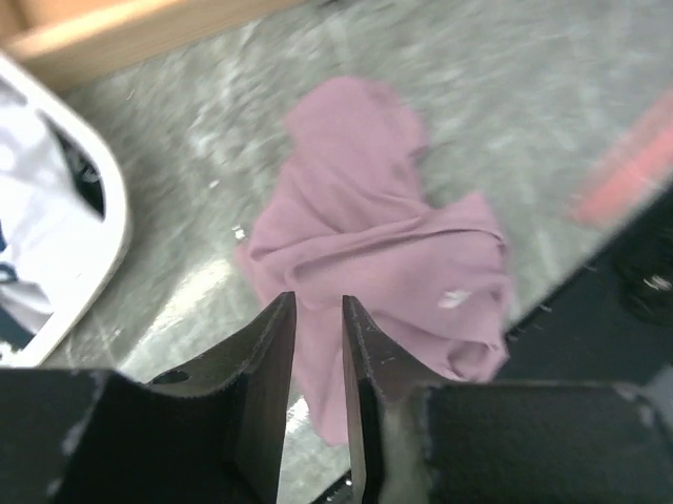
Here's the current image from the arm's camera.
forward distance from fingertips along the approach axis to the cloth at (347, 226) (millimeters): 146
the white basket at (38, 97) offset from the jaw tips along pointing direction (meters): 0.152
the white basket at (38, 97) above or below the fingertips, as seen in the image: above
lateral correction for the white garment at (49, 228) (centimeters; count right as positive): -17.3
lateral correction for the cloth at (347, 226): right
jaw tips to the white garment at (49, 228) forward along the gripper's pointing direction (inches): 3.6
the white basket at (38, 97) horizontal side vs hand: left
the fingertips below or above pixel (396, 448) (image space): above
